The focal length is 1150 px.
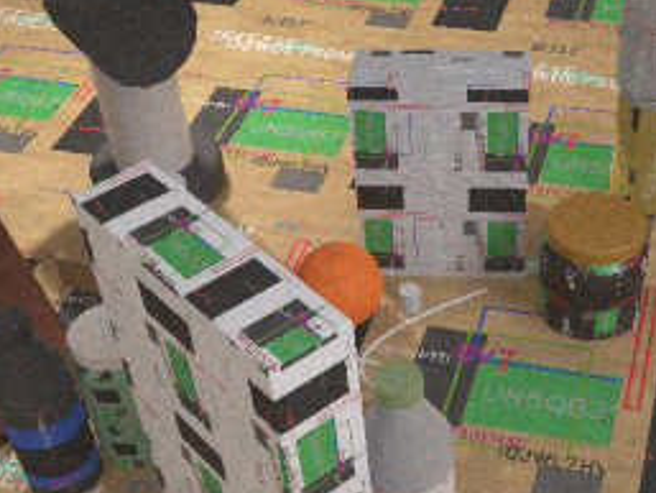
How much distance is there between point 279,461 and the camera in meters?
0.60

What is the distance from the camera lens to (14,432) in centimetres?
82.8

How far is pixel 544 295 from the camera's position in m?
0.95

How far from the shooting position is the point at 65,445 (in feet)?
2.76

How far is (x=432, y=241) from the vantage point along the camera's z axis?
3.303ft

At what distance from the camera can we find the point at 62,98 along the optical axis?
52.11 inches

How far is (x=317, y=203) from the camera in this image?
1134 millimetres
